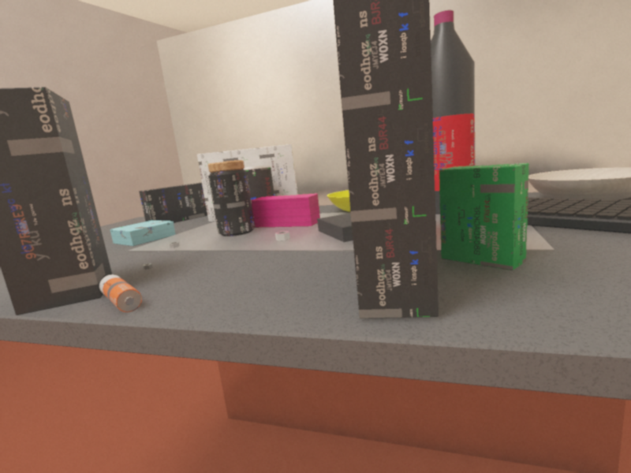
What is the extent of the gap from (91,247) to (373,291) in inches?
11.38

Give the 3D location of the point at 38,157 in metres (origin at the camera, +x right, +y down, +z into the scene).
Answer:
(-0.251, -0.072, 0.312)

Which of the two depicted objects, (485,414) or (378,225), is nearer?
(378,225)

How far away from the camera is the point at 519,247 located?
309mm

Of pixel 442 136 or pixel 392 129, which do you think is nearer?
pixel 392 129

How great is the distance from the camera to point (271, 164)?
0.757 metres

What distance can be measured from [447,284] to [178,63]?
1.180m

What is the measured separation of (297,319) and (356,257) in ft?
0.220

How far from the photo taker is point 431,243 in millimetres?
223

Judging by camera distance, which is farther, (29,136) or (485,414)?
(485,414)

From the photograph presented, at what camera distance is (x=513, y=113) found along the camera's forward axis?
890 millimetres

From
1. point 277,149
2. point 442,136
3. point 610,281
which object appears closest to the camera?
point 610,281

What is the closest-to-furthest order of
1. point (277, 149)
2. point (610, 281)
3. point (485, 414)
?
point (610, 281) < point (277, 149) < point (485, 414)

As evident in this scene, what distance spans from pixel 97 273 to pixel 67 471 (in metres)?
1.425

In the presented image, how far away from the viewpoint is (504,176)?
29.3 centimetres

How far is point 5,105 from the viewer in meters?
0.298

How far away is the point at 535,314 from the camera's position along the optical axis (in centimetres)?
22.8

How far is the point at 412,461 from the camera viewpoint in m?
1.166

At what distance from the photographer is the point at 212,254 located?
48.2 cm

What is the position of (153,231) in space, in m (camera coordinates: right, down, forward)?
(-0.294, -0.009, 0.626)

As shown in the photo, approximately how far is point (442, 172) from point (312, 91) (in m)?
0.795

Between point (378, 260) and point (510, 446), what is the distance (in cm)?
124.9

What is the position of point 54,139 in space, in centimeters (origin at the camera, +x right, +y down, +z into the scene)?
(-23.7, -8.9, 31.5)
